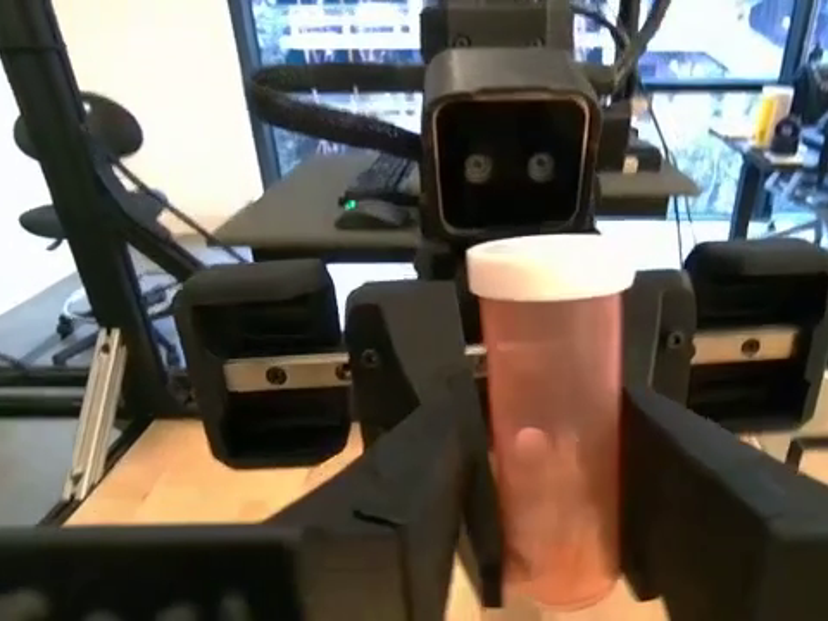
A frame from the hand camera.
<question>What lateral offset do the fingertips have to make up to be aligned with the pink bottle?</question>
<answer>0.3 centimetres left.</answer>
